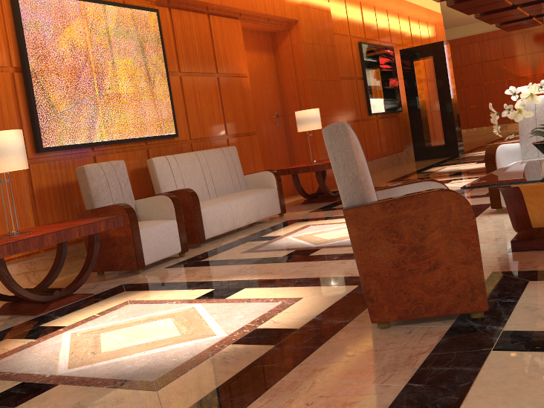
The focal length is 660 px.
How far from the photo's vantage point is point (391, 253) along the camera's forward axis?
2943 mm

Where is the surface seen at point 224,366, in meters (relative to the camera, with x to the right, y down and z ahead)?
(-0.21, 0.69, 2.86)

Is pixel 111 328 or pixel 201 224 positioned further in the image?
pixel 201 224

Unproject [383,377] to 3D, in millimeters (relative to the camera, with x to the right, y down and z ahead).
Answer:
(409, 639, 2459)

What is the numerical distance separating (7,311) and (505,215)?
13.2 ft

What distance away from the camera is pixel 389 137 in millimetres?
13842

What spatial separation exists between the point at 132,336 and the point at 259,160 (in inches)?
224

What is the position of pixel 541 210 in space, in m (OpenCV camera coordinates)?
(1.69, 0.04, 4.13)

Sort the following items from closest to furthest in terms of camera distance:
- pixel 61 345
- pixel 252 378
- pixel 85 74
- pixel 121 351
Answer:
pixel 252 378
pixel 121 351
pixel 61 345
pixel 85 74

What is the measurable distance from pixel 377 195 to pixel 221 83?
5.24 m

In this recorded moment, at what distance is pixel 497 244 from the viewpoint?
4.50 metres

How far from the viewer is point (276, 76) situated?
10.5m

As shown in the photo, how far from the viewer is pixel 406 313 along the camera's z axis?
2.96 meters

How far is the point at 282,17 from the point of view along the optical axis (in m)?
9.76

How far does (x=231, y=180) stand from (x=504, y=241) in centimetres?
384

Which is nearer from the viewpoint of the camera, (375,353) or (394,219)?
(375,353)

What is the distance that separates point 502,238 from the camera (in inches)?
184

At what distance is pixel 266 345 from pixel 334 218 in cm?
418

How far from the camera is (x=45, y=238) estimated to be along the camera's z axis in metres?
4.46

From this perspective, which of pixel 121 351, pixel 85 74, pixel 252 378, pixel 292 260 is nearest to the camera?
pixel 252 378

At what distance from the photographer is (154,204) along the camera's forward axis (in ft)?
19.8

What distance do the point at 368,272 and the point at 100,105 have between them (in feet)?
13.9

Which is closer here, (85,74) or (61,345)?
(61,345)
